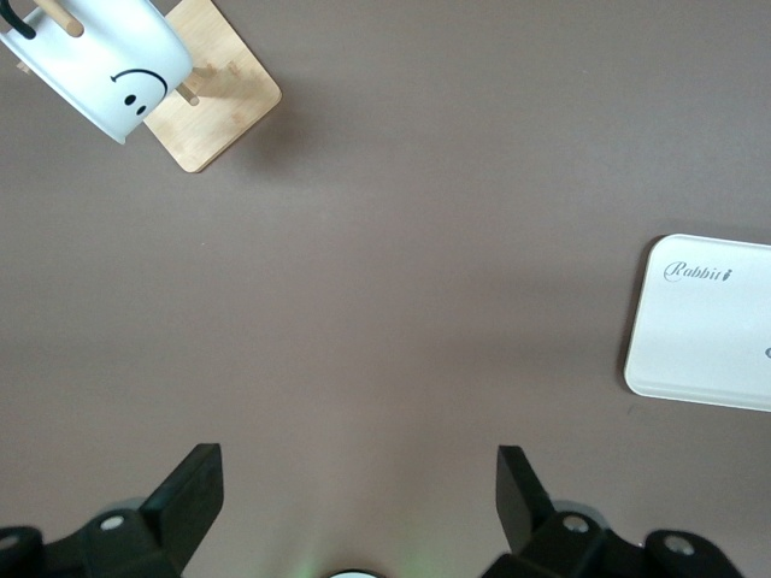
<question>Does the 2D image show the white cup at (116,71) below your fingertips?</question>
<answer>No</answer>
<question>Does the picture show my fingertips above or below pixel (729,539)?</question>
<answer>Above</answer>
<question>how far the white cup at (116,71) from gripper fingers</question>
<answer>Roughly 12.1 inches</answer>
